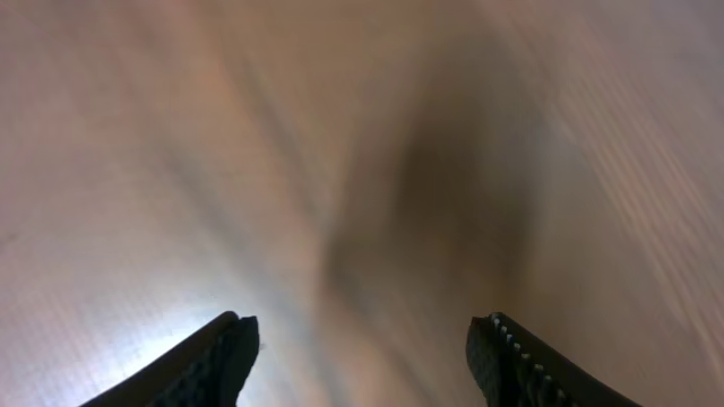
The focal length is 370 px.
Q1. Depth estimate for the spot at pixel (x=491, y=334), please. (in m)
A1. 0.087 m

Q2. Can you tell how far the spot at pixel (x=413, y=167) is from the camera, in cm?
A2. 24.7 cm

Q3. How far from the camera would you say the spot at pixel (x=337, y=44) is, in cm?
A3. 25.2 cm

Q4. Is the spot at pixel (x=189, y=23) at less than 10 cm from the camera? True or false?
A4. False

